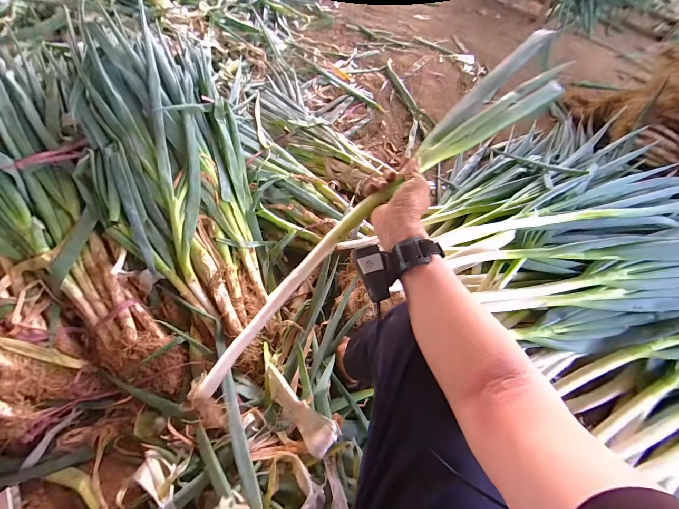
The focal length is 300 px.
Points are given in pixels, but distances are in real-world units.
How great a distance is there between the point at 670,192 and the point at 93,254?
1562 millimetres

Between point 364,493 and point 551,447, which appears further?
point 364,493

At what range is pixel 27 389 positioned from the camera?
59.7cm

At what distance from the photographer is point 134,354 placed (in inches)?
25.84

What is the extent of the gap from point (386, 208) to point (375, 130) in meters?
0.956

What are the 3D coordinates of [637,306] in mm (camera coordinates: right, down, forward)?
(714, 126, 722)

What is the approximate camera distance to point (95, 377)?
2.216ft

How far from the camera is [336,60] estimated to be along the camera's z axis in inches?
58.24

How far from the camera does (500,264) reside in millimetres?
763

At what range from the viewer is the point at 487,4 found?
76.65 inches

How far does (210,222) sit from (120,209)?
0.190 m

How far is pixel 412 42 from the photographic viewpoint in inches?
62.73

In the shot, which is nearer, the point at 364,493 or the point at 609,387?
the point at 364,493

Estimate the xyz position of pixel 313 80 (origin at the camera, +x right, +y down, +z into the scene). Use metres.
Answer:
(-0.117, -0.784, 1.353)

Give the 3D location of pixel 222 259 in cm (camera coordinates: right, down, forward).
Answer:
(-29.8, 1.3, 76.8)

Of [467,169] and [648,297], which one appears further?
[467,169]

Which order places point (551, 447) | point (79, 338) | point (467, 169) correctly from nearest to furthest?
1. point (551, 447)
2. point (79, 338)
3. point (467, 169)

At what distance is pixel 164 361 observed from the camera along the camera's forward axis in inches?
26.51

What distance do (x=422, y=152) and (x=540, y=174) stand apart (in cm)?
65.4

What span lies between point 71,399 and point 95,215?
40.8cm

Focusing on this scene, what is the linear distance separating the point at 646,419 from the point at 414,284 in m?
0.781

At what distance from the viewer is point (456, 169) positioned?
43.42 inches

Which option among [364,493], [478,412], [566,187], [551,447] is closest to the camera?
[551,447]
